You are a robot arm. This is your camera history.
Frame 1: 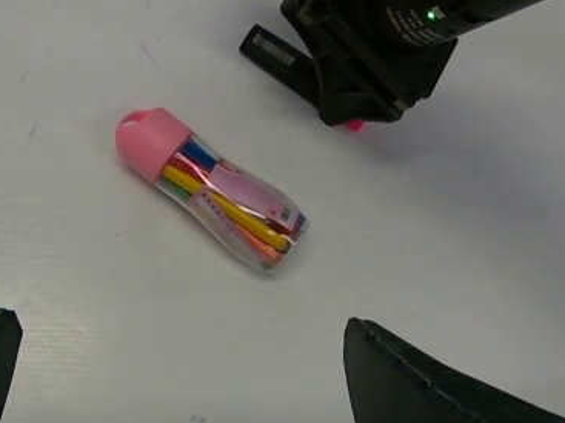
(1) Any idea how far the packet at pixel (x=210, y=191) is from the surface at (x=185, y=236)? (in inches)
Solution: 1.7 inches.
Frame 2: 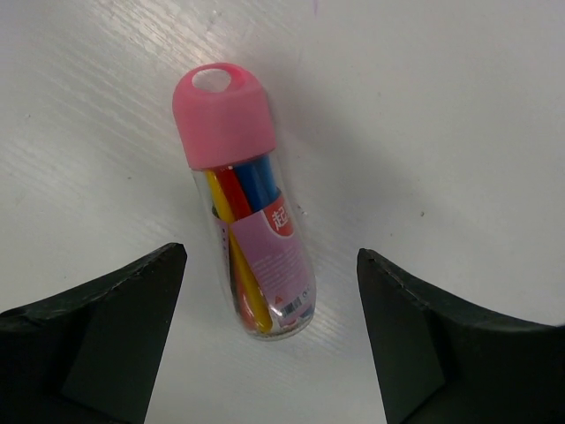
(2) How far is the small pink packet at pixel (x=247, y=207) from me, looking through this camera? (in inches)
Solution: 6.2 inches.
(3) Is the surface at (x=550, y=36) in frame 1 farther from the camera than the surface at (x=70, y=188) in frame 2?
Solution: Yes.
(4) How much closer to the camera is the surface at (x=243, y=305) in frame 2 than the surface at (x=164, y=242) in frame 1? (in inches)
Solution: 8.4 inches.
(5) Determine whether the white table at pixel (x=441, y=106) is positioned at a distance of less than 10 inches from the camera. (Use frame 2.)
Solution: Yes.
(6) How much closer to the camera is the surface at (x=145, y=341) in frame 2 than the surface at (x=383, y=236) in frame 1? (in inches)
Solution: 13.0 inches.
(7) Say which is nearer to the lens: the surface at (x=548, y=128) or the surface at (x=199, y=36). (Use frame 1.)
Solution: The surface at (x=199, y=36).
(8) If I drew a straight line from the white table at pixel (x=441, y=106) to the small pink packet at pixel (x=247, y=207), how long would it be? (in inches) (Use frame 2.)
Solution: 4.9 inches.
